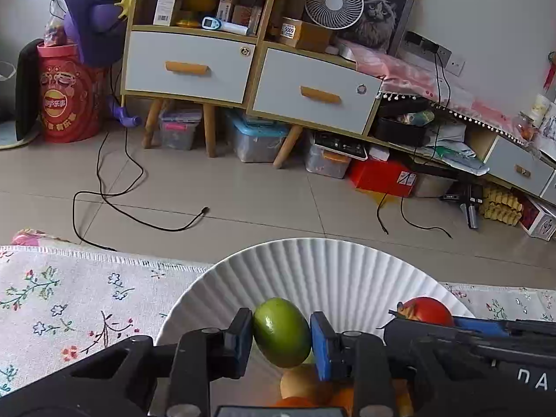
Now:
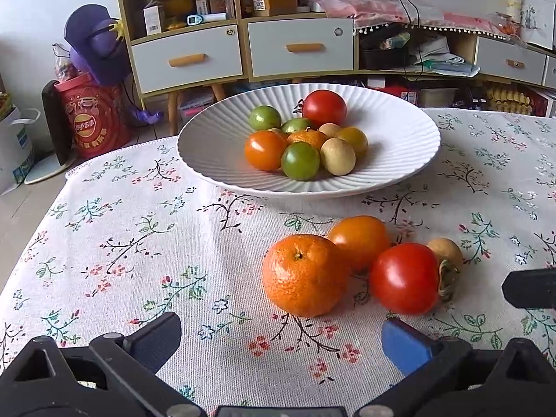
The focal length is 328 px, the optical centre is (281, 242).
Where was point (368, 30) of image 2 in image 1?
[393, 97]
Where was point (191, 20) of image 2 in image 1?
[207, 23]
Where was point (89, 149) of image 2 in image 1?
[52, 132]
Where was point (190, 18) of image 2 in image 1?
[206, 19]
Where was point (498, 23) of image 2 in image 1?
[518, 124]
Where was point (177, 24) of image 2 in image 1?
[190, 22]
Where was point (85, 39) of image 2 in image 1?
[88, 5]
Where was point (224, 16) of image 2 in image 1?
[244, 30]
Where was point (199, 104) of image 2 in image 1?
[183, 120]
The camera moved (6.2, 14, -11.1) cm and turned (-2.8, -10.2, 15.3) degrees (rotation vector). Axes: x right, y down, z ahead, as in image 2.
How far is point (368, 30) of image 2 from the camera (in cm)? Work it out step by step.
Match in image 1: (393, 97)
Lens distortion: too large to triangulate
Depth by eye ~ 91.6 cm
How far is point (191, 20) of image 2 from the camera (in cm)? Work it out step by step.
Match in image 1: (207, 23)
Lens distortion: too large to triangulate
Depth by eye ~ 87.2 cm
